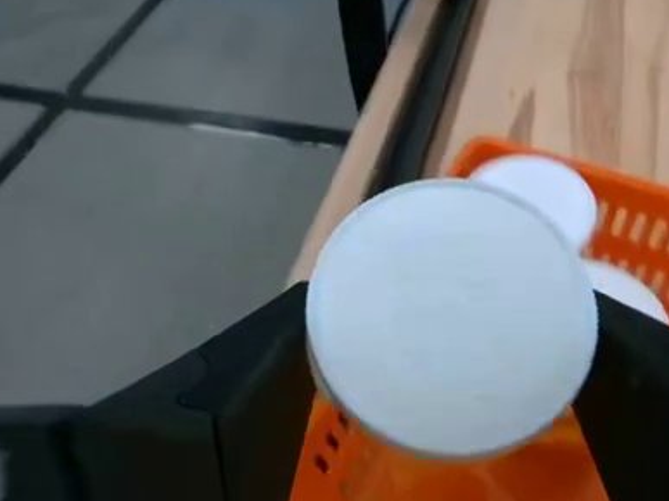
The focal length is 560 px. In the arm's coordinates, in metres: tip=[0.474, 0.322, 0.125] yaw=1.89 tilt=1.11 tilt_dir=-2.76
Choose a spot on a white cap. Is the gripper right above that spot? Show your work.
White cap: pixel (452, 317)
Where the gripper would land: (443, 307)
Gap right in the image ≈ 0.002 m
Gap up in the image ≈ -0.016 m
Image right, in the arm's axes = (cos(yaw), sin(yaw)) = (cos(1.89), sin(1.89)) = (-0.314, 0.949)
Image up, in the arm's axes = (-sin(yaw), cos(yaw)) = (-0.949, -0.314)
Move = gap right · image right + gap up · image up = 0.002 · (-0.314, 0.949) + (-0.016) · (-0.949, -0.314) = (0.015, 0.007) m
Target = tip + move = (0.474, 0.322) + (0.015, 0.007) = (0.489, 0.329) m
Distance to move = √(0.015² + 0.007²) = 0.017 m
Lined up (within 0.02 m)? 0.017 < 0.02, so yes
